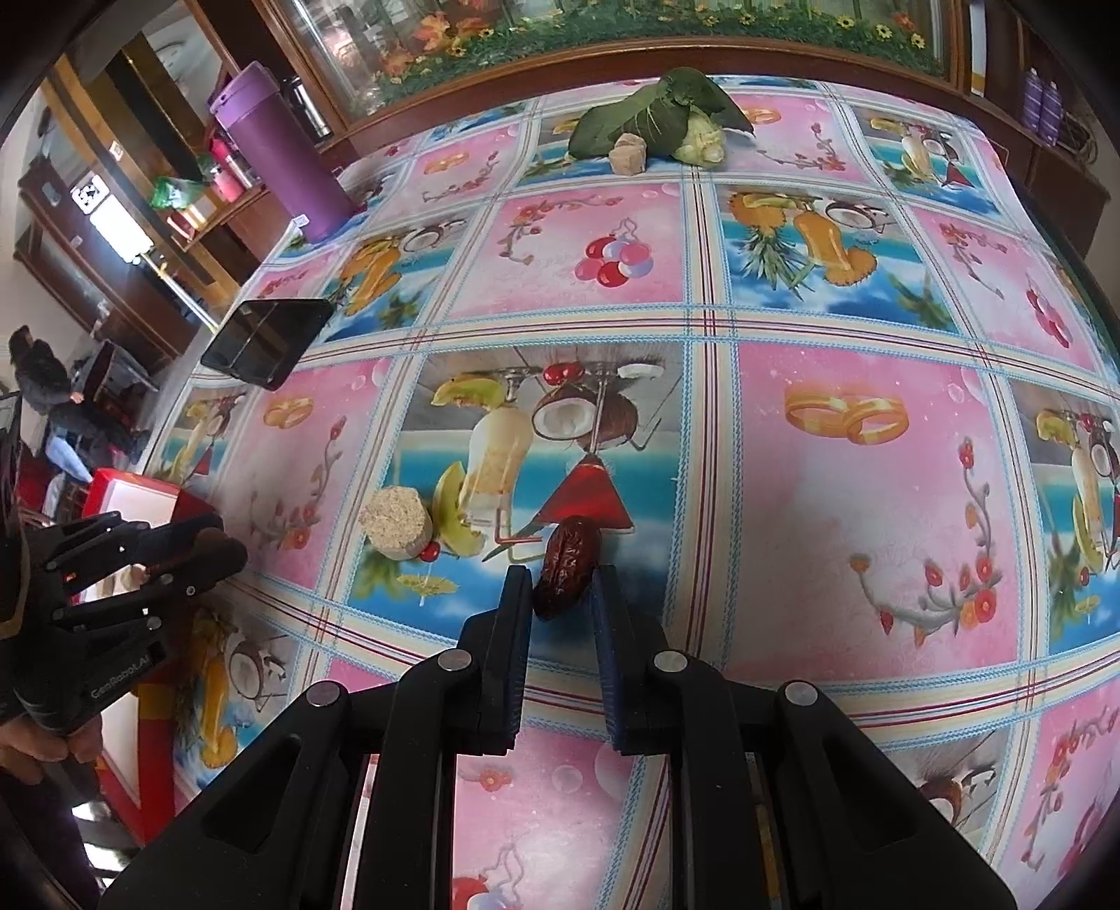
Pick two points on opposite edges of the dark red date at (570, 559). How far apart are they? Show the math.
Actual size: about 3.2 cm
Edges: (554, 617), (583, 517)
Apparent size = sqrt((583 - 554)^2 + (617 - 517)^2) = 104 px
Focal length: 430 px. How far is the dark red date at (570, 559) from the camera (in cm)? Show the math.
Distance from the camera = focal length * actual size / apparent size = 430 * 3.2 / 104 = 13.2 cm
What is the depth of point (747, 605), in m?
0.119
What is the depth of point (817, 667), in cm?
10.4
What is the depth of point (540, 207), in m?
0.251
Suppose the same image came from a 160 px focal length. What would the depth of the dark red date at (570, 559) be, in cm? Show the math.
Distance from the camera = focal length * actual size / apparent size = 160 * 3.2 / 104 = 4.9 cm
